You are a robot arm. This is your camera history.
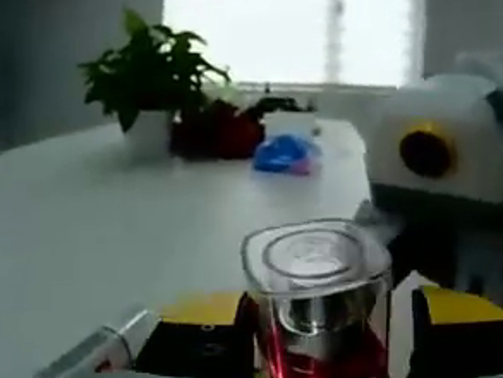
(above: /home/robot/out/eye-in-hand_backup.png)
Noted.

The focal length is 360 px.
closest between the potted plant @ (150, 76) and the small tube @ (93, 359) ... the small tube
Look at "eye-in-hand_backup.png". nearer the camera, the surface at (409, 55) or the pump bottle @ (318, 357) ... the pump bottle @ (318, 357)
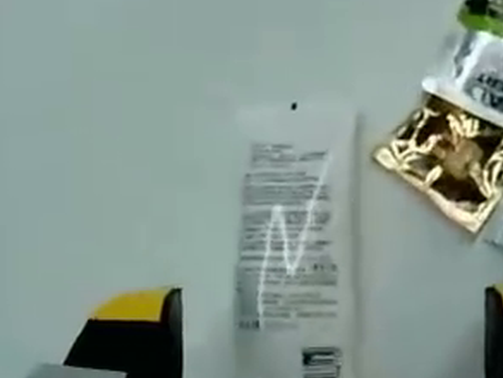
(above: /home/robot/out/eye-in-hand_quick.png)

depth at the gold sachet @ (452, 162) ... 0.16 m
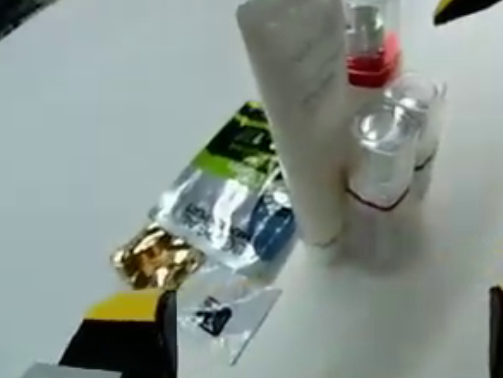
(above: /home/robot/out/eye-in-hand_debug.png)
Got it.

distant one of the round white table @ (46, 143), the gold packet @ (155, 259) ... the round white table
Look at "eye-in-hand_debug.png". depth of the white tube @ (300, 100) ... 0.13 m
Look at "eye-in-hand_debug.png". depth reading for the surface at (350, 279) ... 0.23 m
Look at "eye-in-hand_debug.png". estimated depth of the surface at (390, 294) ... 0.22 m
